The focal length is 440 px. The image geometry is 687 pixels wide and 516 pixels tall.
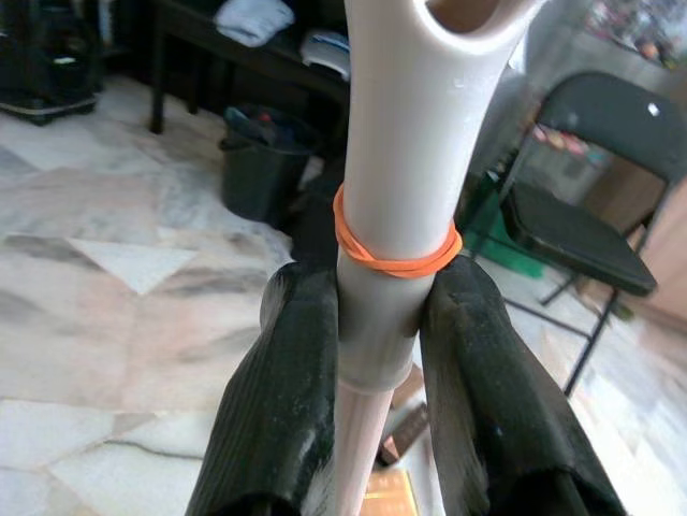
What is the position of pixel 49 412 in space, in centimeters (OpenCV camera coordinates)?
(-51.9, 26.9, 76.2)

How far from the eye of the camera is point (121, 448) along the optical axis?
29.75 inches

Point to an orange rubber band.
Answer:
[404, 266]

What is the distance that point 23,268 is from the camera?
0.932m

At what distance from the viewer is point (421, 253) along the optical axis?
7.6 cm

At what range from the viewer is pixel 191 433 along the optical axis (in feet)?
2.648

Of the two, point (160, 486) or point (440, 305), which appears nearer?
point (440, 305)

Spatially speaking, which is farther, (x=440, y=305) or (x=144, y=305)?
(x=144, y=305)

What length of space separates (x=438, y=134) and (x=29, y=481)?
88.0 centimetres

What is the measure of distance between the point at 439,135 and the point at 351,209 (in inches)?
0.77

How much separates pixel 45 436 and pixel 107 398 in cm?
10.6

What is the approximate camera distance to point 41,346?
2.731ft

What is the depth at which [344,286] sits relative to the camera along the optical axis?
3.39 inches

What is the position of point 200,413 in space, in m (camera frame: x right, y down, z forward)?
(-0.282, 0.297, 0.838)

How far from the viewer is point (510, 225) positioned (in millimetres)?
1034

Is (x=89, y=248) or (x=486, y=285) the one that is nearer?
(x=486, y=285)

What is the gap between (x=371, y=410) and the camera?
11.3 centimetres

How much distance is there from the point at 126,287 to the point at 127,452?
37.2 cm
